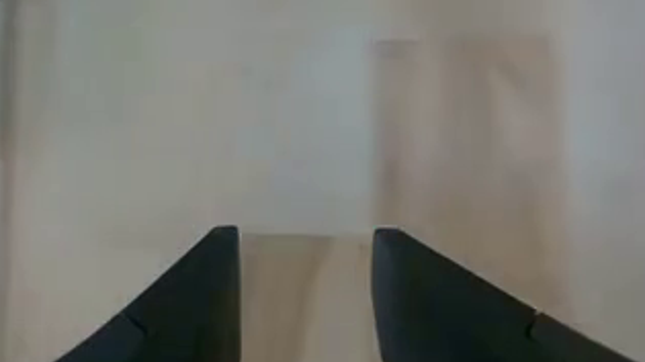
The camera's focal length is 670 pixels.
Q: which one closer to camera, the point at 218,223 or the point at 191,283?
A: The point at 191,283.
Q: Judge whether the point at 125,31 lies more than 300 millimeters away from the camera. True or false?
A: False.
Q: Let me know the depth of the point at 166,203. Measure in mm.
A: Roughly 170 millimeters.
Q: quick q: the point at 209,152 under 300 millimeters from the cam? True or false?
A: True.
